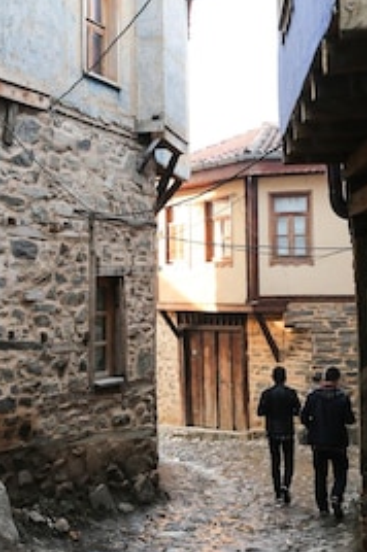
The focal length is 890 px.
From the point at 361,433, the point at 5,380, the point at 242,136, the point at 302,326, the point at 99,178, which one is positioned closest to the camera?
the point at 361,433

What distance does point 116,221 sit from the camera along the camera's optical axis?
10.6 meters

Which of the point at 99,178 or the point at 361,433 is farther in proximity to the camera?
the point at 99,178

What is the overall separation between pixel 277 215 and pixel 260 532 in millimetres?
10630

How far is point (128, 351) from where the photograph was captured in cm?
1088

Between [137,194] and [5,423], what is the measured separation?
3.71 metres

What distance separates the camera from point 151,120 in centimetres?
1114

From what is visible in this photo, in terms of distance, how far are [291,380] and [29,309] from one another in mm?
10757

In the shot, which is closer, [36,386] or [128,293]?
[36,386]

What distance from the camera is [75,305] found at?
971cm

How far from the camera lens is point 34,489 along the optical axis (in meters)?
8.89

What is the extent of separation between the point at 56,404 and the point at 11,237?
6.19 feet

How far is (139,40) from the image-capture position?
443 inches

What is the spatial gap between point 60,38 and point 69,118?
2.88 feet

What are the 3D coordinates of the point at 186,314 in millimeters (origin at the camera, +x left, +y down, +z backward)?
(-51, 870, -21124)

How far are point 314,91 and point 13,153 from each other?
4402 mm

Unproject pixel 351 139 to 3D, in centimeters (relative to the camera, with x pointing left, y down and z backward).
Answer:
(-119, -99, -647)

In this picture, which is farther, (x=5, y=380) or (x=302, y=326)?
(x=302, y=326)

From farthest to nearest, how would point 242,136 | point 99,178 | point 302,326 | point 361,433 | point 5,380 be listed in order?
1. point 242,136
2. point 302,326
3. point 99,178
4. point 5,380
5. point 361,433

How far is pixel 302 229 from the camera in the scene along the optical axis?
62.7ft

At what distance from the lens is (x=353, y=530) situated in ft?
30.2

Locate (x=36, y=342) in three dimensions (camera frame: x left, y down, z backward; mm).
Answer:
(1497, 677, -9042)

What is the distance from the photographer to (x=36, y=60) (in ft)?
29.3
